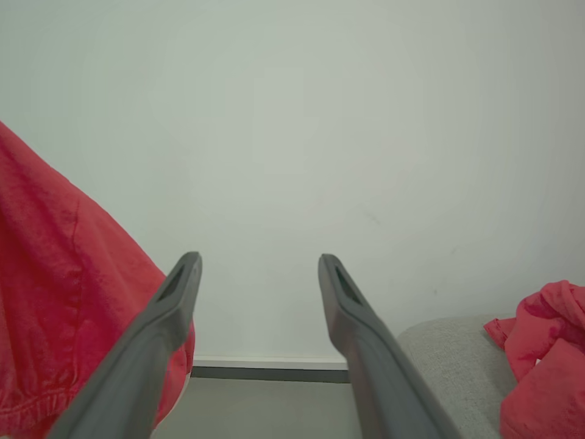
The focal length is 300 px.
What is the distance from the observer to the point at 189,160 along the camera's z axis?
25.03 inches

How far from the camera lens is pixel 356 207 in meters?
0.634

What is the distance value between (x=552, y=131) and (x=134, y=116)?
0.802m

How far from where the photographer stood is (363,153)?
60.6 centimetres

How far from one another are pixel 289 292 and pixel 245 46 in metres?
0.519

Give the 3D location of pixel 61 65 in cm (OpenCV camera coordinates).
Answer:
(-48.9, -33.0, 60.1)

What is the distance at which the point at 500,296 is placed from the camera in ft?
2.160

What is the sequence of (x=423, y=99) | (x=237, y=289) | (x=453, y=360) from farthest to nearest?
(x=237, y=289)
(x=423, y=99)
(x=453, y=360)

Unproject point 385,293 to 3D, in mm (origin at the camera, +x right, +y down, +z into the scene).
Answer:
(208, 167, 679)

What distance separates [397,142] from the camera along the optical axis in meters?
0.596

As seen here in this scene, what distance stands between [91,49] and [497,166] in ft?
2.729

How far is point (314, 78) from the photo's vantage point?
1.900 feet

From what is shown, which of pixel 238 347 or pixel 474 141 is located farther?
pixel 238 347

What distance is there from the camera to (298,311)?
2.326 ft

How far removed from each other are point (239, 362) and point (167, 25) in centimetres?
78.1

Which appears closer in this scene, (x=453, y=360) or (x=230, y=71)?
(x=453, y=360)

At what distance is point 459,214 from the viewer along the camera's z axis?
622mm

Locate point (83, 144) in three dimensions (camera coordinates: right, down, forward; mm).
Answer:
(-475, -172, 645)

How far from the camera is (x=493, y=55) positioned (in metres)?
0.547

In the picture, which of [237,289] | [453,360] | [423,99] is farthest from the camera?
[237,289]

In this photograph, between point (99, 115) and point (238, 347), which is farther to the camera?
point (238, 347)

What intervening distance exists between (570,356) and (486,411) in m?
0.091

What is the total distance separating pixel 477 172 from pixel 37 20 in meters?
0.936
